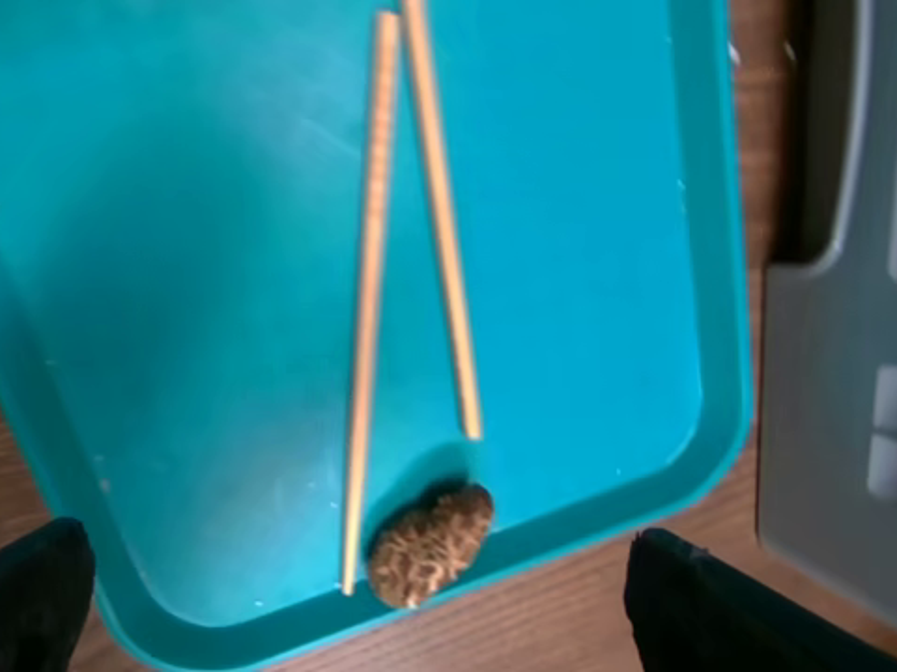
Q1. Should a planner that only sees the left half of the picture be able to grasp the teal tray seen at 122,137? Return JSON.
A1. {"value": "yes"}

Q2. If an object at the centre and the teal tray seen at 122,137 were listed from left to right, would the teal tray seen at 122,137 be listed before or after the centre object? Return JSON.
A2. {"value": "before"}

